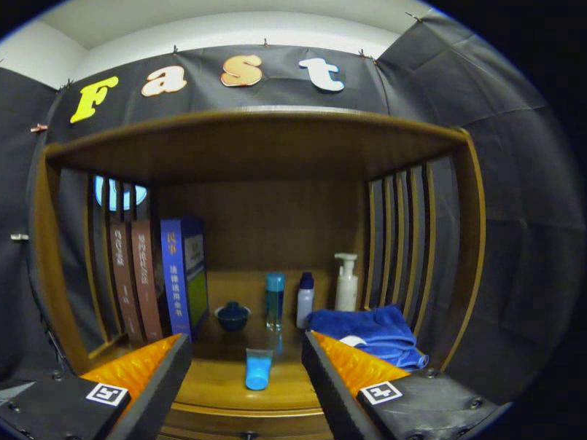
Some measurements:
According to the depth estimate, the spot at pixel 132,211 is 40.7 centimetres from the camera.
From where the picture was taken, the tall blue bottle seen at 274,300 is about 44.5 centimetres away.
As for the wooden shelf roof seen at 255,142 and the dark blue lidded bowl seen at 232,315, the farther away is the dark blue lidded bowl.
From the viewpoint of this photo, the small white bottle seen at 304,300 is 45.3 centimetres away.
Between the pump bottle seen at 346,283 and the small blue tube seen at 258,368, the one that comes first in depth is the small blue tube.
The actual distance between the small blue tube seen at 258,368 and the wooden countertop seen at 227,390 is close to 6.1 centimetres.
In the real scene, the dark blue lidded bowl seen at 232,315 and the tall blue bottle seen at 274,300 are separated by 9.0 centimetres, point to point.
